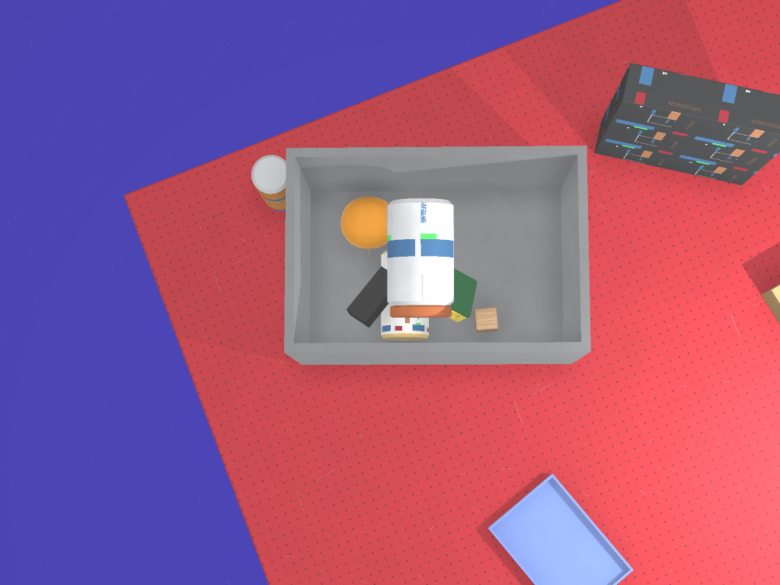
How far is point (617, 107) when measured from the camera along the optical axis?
1.632 meters

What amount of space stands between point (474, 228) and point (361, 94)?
1.043 m

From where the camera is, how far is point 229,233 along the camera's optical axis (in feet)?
6.095

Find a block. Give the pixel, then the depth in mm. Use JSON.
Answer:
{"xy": [371, 299], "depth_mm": 1752}

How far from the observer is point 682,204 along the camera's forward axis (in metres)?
1.842

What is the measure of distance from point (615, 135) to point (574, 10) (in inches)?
45.70

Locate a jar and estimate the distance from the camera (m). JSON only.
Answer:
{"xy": [420, 257], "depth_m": 1.644}

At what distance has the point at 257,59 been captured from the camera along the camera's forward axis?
2.831 metres

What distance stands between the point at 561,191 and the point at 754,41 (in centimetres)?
36.0

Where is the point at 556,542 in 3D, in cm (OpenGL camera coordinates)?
(22.9, -34.5, -178.5)

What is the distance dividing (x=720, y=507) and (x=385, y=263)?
1.878 feet

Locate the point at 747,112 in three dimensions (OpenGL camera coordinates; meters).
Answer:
(0.435, 0.219, -1.576)

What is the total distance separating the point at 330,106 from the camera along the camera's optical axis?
2812 millimetres

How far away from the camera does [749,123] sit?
1574 millimetres

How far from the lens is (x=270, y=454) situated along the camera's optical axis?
1.816 m

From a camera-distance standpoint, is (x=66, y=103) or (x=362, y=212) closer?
(x=362, y=212)

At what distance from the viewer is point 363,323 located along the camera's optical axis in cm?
175.4

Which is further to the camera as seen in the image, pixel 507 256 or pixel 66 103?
pixel 66 103

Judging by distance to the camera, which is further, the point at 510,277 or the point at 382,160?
the point at 510,277
